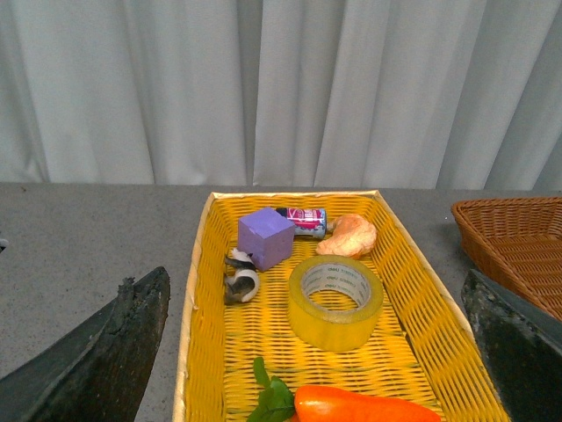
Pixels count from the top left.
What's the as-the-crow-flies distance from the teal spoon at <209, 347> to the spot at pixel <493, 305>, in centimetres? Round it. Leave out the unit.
Teal spoon not visible
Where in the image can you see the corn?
Not in frame
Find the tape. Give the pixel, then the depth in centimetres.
<335, 301>, 46 cm
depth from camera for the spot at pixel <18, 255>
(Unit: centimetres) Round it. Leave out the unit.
51
